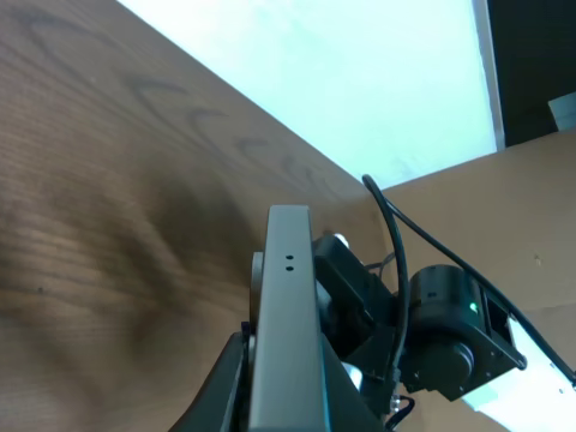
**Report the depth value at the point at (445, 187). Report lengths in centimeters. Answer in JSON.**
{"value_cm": 108.7}

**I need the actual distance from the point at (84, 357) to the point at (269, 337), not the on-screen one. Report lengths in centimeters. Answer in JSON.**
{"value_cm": 28.4}

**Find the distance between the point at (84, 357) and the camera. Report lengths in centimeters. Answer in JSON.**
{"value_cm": 30.1}

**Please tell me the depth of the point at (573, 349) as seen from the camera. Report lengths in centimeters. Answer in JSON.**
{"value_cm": 88.2}

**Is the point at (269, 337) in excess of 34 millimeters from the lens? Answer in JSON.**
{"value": true}

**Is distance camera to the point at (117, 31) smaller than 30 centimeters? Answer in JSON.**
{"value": false}

